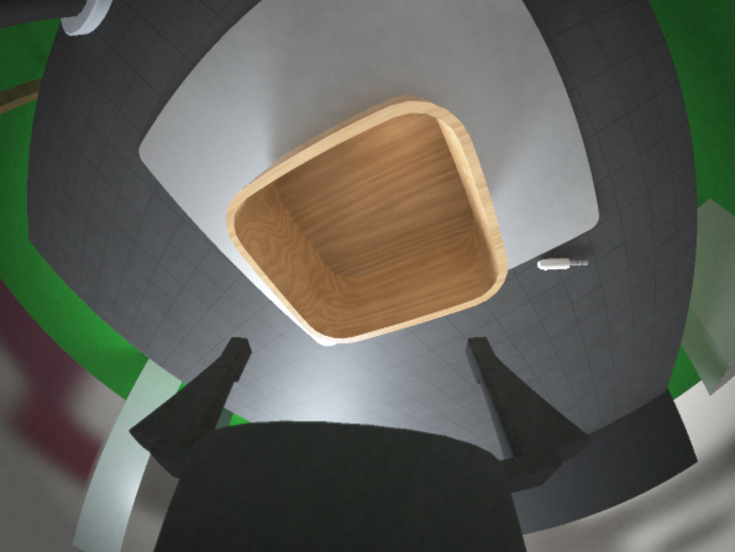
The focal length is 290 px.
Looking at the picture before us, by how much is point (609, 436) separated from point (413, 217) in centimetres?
95.2

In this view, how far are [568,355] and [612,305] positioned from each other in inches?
4.49

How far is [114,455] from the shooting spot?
107.9cm

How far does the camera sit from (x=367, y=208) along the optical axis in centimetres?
25.9

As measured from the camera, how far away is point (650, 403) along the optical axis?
53.2cm

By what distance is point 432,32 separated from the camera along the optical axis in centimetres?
16.2

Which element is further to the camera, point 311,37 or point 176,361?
point 176,361

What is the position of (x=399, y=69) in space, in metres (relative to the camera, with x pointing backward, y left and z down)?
(-0.185, -0.024, -0.159)

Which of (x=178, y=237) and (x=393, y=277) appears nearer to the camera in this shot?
(x=393, y=277)

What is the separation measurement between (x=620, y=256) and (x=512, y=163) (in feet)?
0.68

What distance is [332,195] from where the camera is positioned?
254 millimetres

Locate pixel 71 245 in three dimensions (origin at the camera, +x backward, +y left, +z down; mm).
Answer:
(-322, 526, -55)

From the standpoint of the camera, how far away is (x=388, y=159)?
230mm

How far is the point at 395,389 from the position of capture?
456 millimetres

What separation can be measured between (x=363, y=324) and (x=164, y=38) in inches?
13.23

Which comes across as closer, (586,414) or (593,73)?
(593,73)

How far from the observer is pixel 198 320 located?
1.284ft

